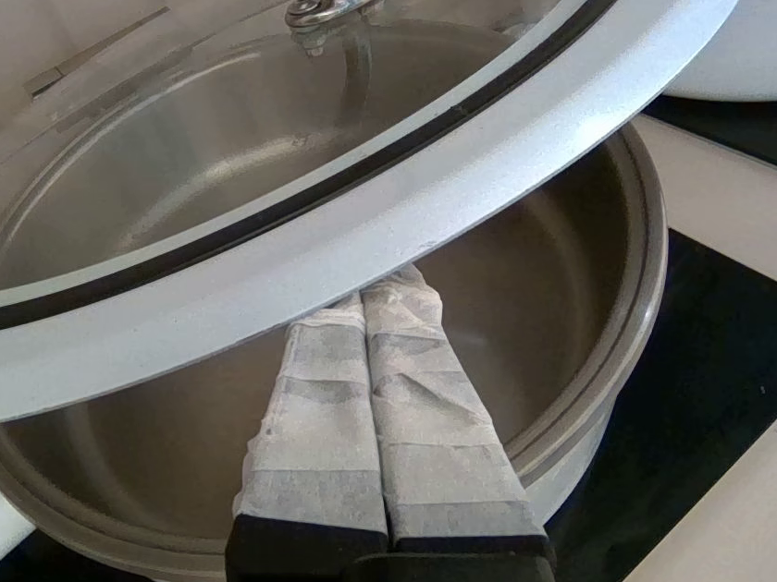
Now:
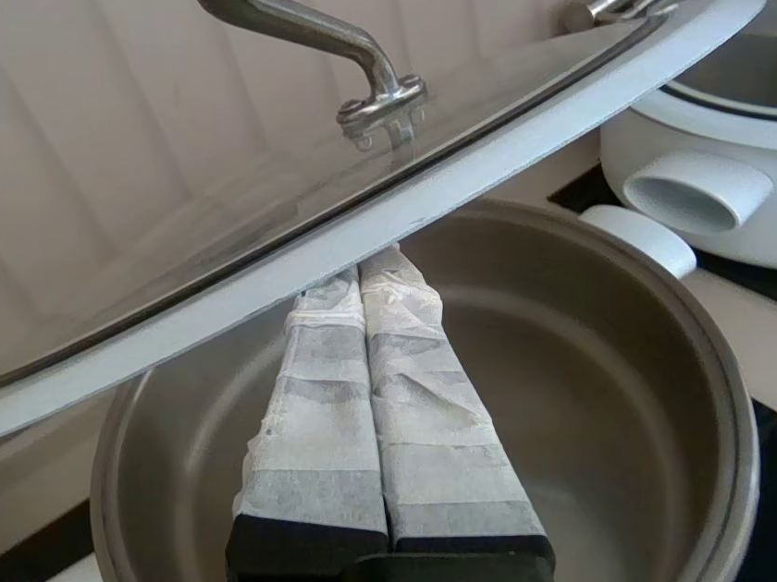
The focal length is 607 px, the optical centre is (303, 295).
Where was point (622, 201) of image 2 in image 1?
hidden
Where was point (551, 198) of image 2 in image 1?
hidden
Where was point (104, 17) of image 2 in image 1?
out of view
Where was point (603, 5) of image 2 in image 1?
out of view
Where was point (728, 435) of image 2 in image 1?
[636, 230]
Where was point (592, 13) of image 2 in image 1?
out of view
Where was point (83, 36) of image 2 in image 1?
out of view
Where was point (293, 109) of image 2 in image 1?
out of view
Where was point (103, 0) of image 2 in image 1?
out of view
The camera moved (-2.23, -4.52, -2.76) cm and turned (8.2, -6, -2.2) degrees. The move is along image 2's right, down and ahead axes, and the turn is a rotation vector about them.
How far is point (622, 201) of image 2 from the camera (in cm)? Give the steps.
In image 1: hidden, so can't triangulate
Depth ≈ 51.1 cm
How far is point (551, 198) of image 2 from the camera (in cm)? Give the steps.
In image 1: hidden, so can't triangulate
Depth ≈ 54.2 cm
